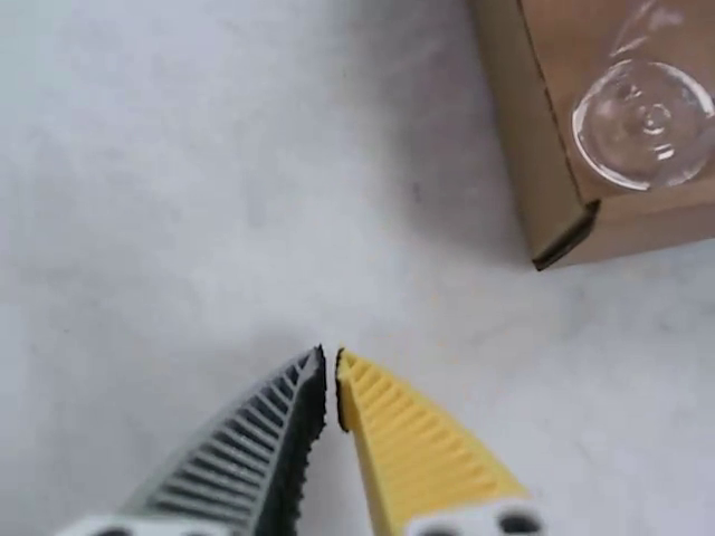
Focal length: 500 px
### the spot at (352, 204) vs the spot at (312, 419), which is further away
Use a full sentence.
Between the spot at (352, 204) and the spot at (312, 419), the greater distance from the camera belongs to the spot at (352, 204).

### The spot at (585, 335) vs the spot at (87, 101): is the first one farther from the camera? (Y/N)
N

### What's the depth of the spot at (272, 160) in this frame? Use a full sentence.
From the viewpoint of this photo, the spot at (272, 160) is 179 millimetres away.

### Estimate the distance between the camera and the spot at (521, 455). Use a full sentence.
The spot at (521, 455) sits 156 millimetres from the camera.

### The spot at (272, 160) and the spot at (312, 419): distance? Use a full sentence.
Taking depth into account, the spot at (272, 160) and the spot at (312, 419) are 100 millimetres apart.

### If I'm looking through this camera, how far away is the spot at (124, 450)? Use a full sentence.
The camera's distance to the spot at (124, 450) comes out to 164 millimetres.

